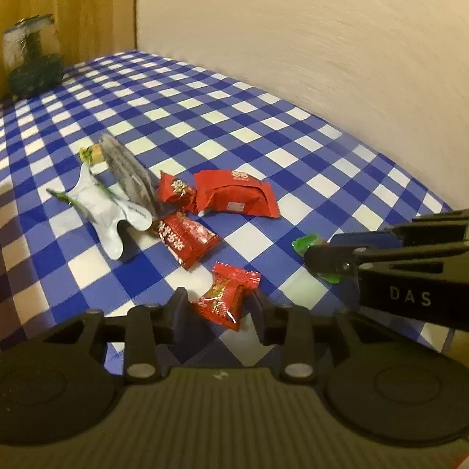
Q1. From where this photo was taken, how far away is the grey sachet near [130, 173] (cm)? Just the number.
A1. 18.9

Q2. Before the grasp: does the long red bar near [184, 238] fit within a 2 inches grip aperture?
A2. yep

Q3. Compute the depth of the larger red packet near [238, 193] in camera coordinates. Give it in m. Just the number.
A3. 0.210

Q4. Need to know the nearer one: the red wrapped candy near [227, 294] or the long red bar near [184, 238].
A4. red wrapped candy

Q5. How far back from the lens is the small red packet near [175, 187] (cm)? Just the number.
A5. 20.7

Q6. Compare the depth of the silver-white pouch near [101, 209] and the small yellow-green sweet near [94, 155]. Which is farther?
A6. small yellow-green sweet

